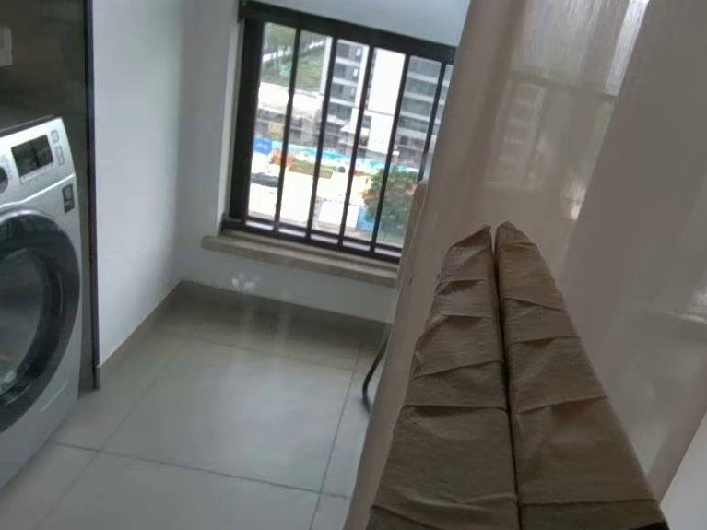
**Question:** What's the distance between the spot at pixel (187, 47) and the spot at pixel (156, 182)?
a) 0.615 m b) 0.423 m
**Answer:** b

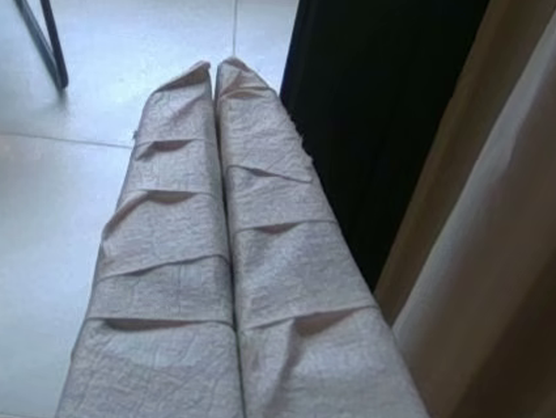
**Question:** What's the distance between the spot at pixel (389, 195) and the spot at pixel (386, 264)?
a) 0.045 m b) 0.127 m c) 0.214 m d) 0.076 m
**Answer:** d

